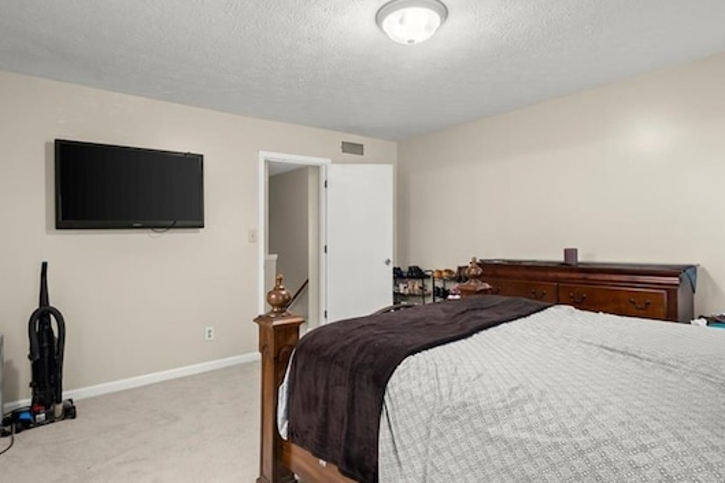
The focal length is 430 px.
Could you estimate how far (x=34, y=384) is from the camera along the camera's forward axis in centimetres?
278

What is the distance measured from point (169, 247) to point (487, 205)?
300 cm

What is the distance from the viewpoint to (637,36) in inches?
99.2

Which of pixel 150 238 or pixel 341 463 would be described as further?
pixel 150 238

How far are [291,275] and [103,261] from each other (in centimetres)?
305

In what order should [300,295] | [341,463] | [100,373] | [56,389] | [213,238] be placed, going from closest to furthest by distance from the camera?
1. [341,463]
2. [56,389]
3. [100,373]
4. [213,238]
5. [300,295]

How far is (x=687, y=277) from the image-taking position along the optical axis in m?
2.73

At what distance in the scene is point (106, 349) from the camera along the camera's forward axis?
3.33 m

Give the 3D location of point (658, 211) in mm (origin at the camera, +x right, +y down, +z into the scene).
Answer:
(2169, -216, 3115)

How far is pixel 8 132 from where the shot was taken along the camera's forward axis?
296 centimetres

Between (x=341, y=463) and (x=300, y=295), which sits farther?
(x=300, y=295)

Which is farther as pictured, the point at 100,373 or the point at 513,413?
the point at 100,373

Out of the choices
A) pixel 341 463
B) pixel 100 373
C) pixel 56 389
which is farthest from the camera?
pixel 100 373

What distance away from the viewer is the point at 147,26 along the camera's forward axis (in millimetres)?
2355

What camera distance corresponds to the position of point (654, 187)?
3135 mm

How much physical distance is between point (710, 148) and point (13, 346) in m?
5.00

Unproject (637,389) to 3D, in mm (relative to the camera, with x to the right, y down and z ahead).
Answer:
(735, 393, 1133)

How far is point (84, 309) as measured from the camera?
3.25 meters

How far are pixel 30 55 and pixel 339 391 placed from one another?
2.89m

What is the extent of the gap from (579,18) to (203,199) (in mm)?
3096

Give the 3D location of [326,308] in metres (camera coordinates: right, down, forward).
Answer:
(-0.39, 0.72, 4.62)

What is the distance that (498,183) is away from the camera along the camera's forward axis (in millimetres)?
4160

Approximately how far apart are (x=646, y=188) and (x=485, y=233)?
144cm
